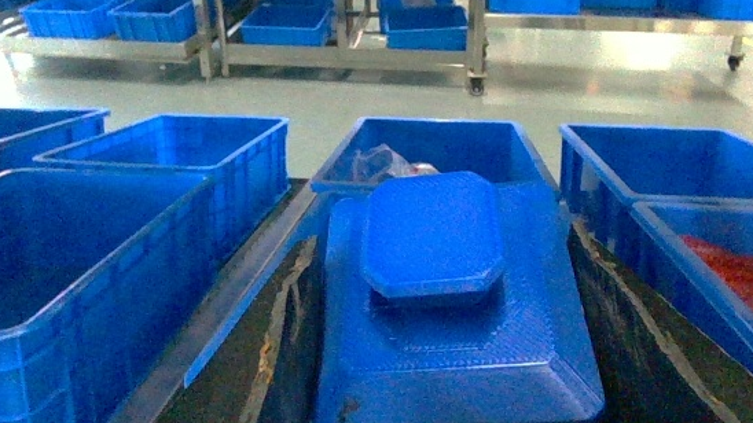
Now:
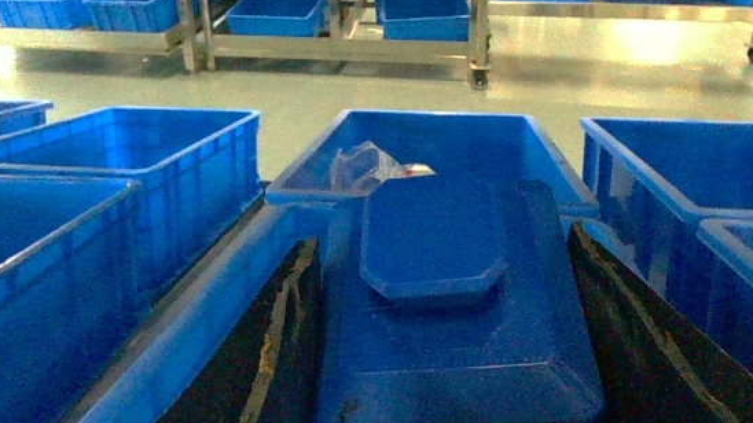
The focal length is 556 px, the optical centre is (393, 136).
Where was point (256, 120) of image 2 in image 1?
[285, 126]
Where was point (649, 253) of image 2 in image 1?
[605, 236]
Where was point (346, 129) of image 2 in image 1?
[363, 134]
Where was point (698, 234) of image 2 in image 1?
[631, 213]
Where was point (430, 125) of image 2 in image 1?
[433, 131]
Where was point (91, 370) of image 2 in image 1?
[183, 314]
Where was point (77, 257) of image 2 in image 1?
[177, 229]
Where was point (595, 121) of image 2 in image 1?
[571, 127]
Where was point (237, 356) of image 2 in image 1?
on the gripper
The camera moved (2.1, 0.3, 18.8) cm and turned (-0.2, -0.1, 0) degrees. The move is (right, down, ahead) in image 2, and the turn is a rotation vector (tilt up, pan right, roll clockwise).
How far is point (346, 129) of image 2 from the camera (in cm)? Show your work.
Match in image 1: (363, 134)
Lens distortion: small
Corrected for the turn = (363, 134) rotated by (0.2, 0.1, 0) degrees = (364, 132)
Shift in x = 364 - 346 = 18 px
Pixels from centre = 364 - 393 = -29 px
Depth = (focal length * move right - pixels from centre * move ahead) / shift = (556 * 2.1 - (-29) * 18.8) / 18 = (1167.6 - (-545.2)) / 18 = 1712.8 / 18 = 95.2 cm
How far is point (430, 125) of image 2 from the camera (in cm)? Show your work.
Match in image 1: (433, 131)
Lens distortion: small
Corrected for the turn = (433, 131) rotated by (0.2, 0.1, 0) degrees = (434, 129)
Shift in x = 434 - 430 = 4 px, too small to triangulate
Estimated depth ≈ 99.1 cm
